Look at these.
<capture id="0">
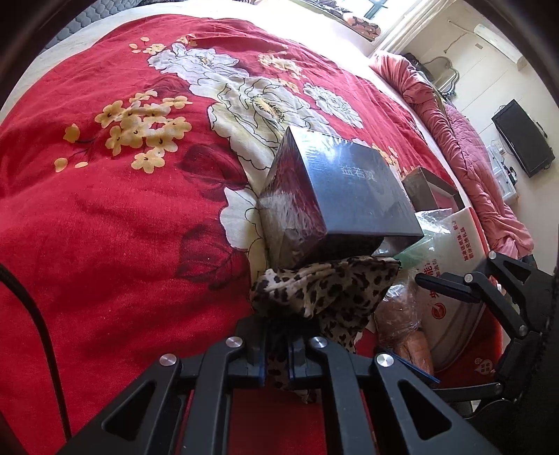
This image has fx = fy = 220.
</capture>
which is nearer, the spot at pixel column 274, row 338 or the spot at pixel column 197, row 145 It looks like the spot at pixel column 274, row 338 is nearer.
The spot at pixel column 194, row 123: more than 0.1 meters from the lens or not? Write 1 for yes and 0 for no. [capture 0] 1
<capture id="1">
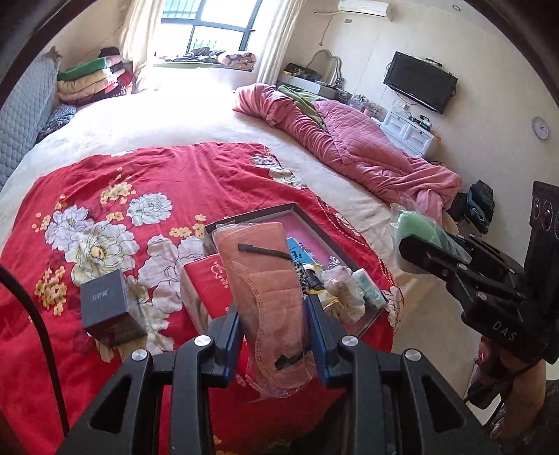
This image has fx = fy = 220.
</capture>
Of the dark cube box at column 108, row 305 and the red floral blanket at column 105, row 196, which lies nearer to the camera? the dark cube box
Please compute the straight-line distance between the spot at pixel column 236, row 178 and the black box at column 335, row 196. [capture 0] About 0.088 meters.
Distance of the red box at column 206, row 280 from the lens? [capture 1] Looks like 0.239 meters.
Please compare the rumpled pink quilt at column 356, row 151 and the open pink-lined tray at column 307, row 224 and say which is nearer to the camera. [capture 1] Going with the open pink-lined tray.
